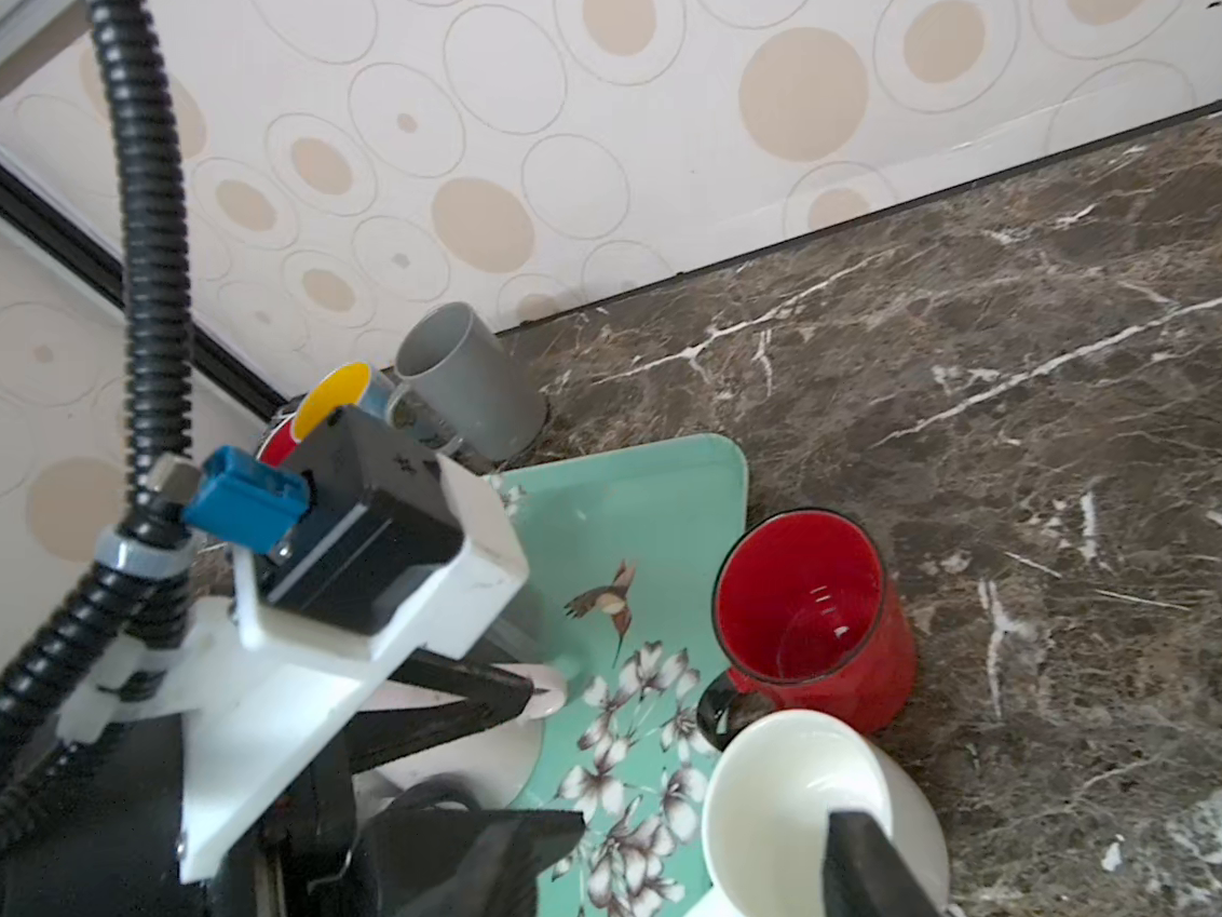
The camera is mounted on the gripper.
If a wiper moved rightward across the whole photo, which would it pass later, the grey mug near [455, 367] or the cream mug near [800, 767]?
The cream mug
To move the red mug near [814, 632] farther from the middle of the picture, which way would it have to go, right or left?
Right
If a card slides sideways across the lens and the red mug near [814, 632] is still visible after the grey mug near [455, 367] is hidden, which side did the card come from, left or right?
Left
